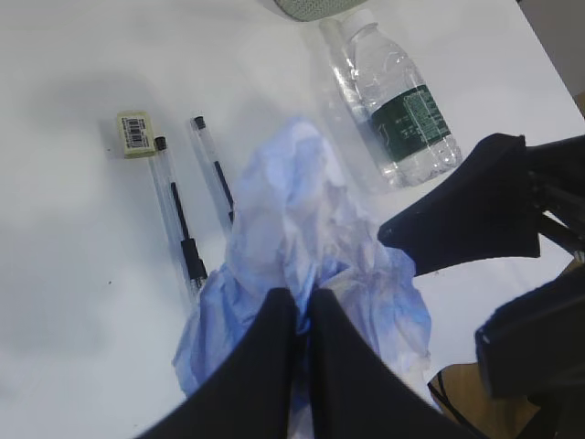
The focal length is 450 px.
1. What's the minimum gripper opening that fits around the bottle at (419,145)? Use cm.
Just about 6.1 cm.
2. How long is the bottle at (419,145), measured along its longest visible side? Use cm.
It measures roughly 19.0 cm.
